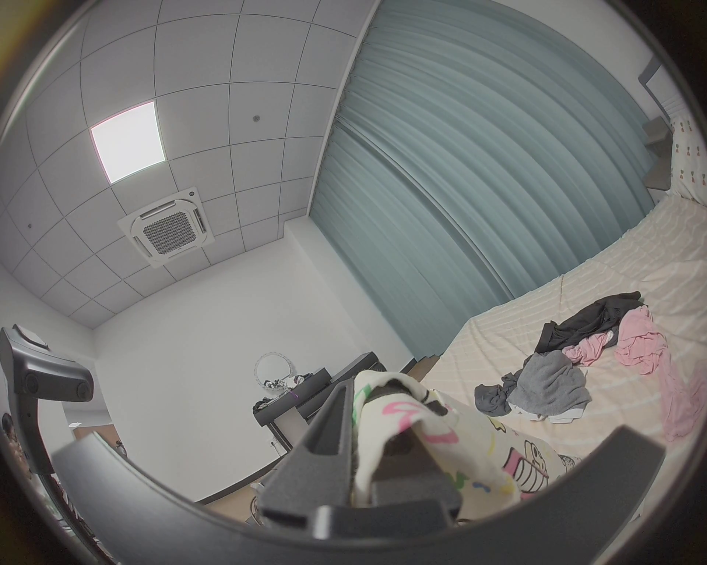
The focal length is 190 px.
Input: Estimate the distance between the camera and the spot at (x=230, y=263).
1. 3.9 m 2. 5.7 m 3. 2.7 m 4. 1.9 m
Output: 3
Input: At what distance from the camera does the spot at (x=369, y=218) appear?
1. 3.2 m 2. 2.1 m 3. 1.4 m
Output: 2
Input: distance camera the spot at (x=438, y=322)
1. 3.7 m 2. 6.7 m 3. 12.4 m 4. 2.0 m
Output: 4
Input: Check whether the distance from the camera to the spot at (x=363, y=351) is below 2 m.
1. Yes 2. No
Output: 2
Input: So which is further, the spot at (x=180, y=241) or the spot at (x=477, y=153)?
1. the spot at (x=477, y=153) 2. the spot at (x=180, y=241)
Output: 2
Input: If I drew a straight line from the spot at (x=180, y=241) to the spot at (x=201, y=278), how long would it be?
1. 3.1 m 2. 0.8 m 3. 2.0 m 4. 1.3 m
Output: 2
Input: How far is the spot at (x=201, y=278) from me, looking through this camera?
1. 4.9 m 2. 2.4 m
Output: 2
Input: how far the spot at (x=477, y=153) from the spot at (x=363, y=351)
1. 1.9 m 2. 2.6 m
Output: 2
